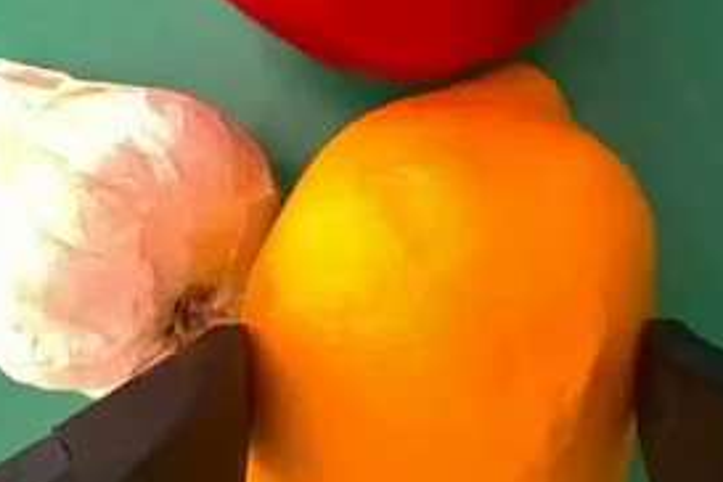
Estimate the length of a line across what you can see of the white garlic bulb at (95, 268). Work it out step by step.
Real size ≈ 4.0 cm
Opposite edges: (73, 388), (129, 85)
Size in pixels = sqrt((129 - 73)^2 + (388 - 85)^2) = 308 px
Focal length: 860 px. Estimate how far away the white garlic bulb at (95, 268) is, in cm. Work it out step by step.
Depth = focal length * real size / size in pixels = 860 * 4.0 / 308 = 11.2 cm
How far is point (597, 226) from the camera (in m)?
0.101
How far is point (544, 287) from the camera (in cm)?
9.8
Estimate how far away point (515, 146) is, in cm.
10.4
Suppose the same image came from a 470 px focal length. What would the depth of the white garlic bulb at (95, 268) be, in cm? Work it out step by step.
Depth = focal length * real size / size in pixels = 470 * 4.0 / 308 = 6.1 cm
